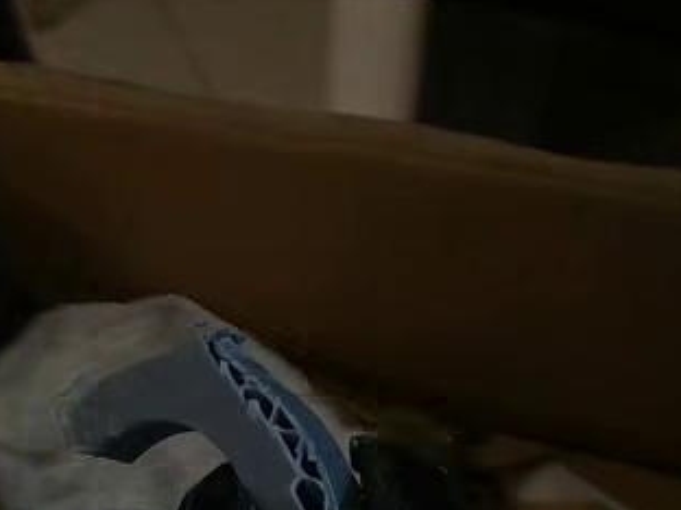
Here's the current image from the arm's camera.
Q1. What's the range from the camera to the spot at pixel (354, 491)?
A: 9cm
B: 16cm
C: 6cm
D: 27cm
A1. A: 9cm

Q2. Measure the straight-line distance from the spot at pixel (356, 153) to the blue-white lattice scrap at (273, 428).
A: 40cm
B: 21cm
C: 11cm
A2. B: 21cm

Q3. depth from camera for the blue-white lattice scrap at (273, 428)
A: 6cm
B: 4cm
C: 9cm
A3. C: 9cm

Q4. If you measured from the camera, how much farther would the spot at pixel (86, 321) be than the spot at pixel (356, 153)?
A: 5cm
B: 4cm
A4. A: 5cm

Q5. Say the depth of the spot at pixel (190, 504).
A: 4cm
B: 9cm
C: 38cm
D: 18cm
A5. B: 9cm

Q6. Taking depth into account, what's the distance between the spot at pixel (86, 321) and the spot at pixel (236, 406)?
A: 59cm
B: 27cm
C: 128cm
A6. B: 27cm

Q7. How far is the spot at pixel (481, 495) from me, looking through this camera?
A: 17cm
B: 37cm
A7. B: 37cm

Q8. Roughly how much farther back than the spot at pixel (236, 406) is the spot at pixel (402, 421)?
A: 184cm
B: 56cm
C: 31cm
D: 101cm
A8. C: 31cm

